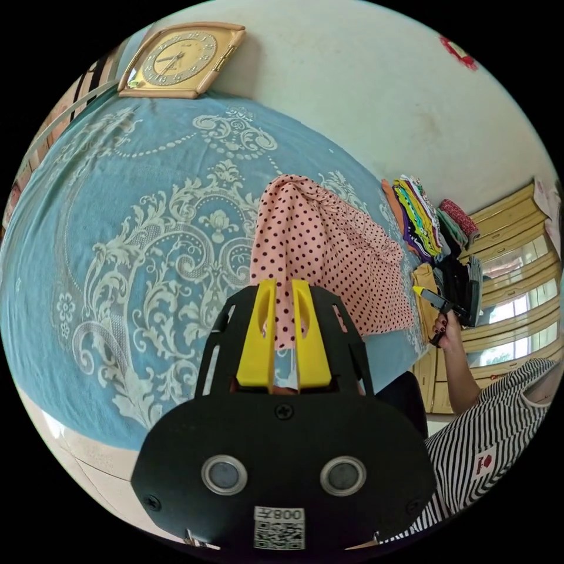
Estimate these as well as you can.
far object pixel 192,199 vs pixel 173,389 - pixel 192,199
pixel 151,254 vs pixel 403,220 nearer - pixel 151,254
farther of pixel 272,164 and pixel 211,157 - pixel 272,164
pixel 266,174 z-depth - 34 cm
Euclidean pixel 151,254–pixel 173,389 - 19 cm
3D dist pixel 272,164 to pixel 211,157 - 16 cm
